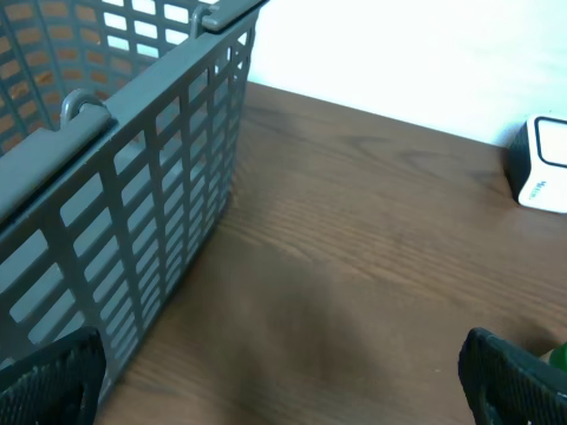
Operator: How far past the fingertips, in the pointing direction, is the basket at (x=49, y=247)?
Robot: About 6.1 centimeters.
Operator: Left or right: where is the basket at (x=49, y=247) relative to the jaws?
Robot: Left.
